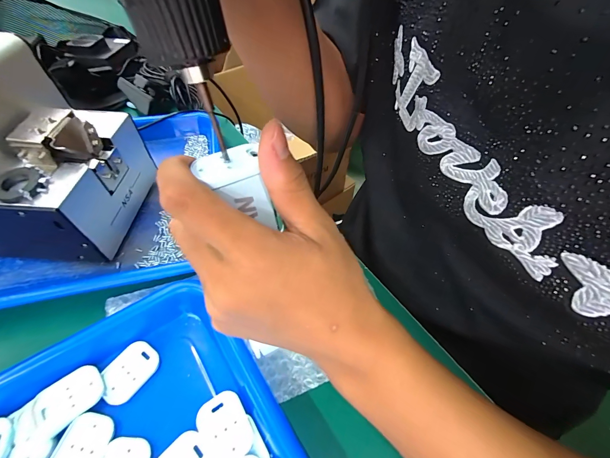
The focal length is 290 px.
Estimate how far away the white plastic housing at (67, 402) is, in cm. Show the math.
Edge pixels: (35, 424), (100, 373)
True span ≈ 5.6 cm
Span in the image = √((100 − 35)² + (424 − 373)²) = 83 px
Distance = focal length × true span / span in the image = 290 × 5.6 / 83 = 19.6 cm
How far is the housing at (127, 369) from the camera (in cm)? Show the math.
Edge pixels: (153, 348), (103, 399)
True span ≈ 5.2 cm
Span in the image = √((153 − 103)² + (399 − 348)²) = 71 px
Distance = focal length × true span / span in the image = 290 × 5.2 / 71 = 21.2 cm
